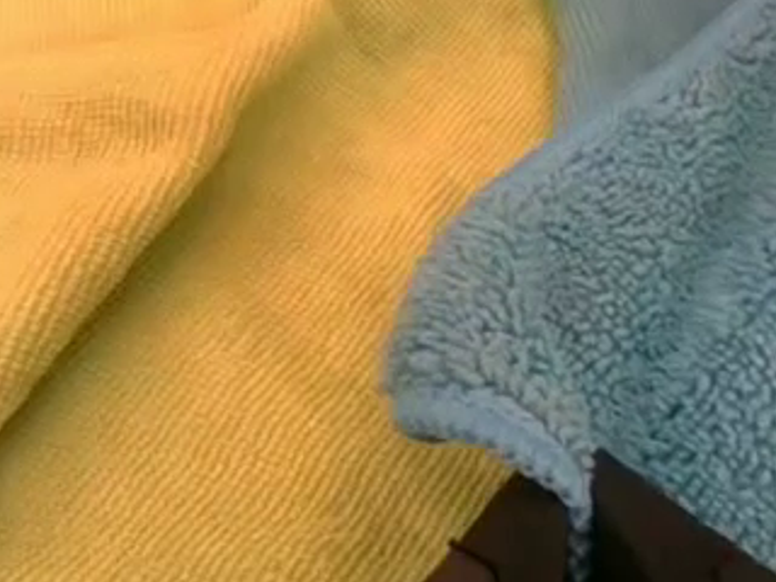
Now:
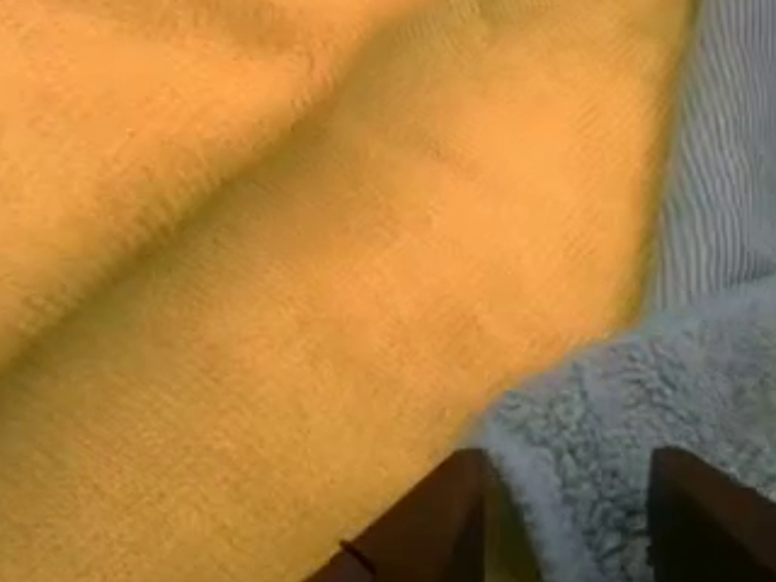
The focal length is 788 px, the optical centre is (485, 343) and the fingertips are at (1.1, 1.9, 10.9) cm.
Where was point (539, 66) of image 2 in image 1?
[429, 77]
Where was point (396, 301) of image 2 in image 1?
[324, 291]
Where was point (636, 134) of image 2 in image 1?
[530, 99]
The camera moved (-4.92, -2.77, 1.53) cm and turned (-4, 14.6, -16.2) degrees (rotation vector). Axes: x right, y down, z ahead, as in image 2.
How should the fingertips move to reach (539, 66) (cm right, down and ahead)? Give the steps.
Same point in image 1: (429, 77)
Lens distortion: small
Without the rotation = (429, 77) rotated by (4, -14.6, 16.2) degrees = (309, -32)
Shift in x = 309 - 539 = -230 px
Pixels from centre = 309 - 485 = -176 px
Depth = (focal length * move right - pixels from centre * move ahead) / shift = (788 * (-4.92) - (-176) * 1.53) / (-230) = (-3876.96 - (-269.28)) / (-230) = -3607.68 / (-230) = 15.7 cm
Right of the camera = (x - centre x) * depth / focal length = (539 - 485) * 15.7 / 788 = 1.1 cm
Down from the camera = (y - centre y) * depth / focal length = (66 - 343) * 15.7 / 788 = -5.5 cm
Offset = (right, down, depth) - fingertips = (1.1, -5.5, 15.7) - (1.1, 1.9, 10.9) = (0.0, -7.4, 4.8) cm
If I closed now, would that point be between the fingertips? no
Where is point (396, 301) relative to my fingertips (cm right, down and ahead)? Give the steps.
Same point in image 1: (324, 291)
Lens distortion: small
Without the rotation = (324, 291) rotated by (4, -14.6, 16.2) degrees = (130, 151)
Shift in x = 130 - 396 = -266 px
Pixels from centre = 130 - 485 = -355 px
Depth = (focal length * move right - pixels from centre * move ahead) / shift = (788 * (-4.92) - (-355) * 1.53) / (-266) = (-3876.96 - (-543.15)) / (-266) = -3333.81 / (-266) = 12.5 cm
Right of the camera = (x - centre x) * depth / focal length = (396 - 485) * 12.5 / 788 = -1.4 cm
Down from the camera = (y - centre y) * depth / focal length = (301 - 343) * 12.5 / 788 = -0.7 cm
Offset = (right, down, depth) - fingertips = (-1.4, -0.7, 12.5) - (1.1, 1.9, 10.9) = (-2.5, -2.6, 1.6) cm
If I closed now, would that point be between the fingertips? no
